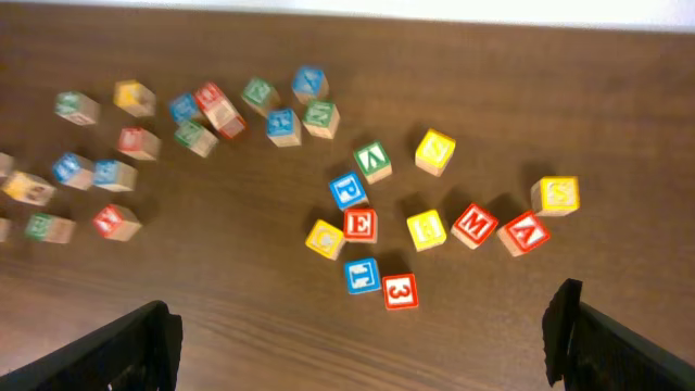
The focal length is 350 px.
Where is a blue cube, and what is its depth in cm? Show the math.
Pixel: (307, 83)
Endpoints: (292, 89), (325, 78)
Size in the image = sqrt((325 - 292)^2 + (89 - 78)^2) = 35 px
Actual size: about 4.0 cm
Depth = focal length * actual size / size in the image = 350 * 4.0 / 35 = 40.0 cm
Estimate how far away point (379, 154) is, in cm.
37.1
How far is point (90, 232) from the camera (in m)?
0.45
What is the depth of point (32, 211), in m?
0.47
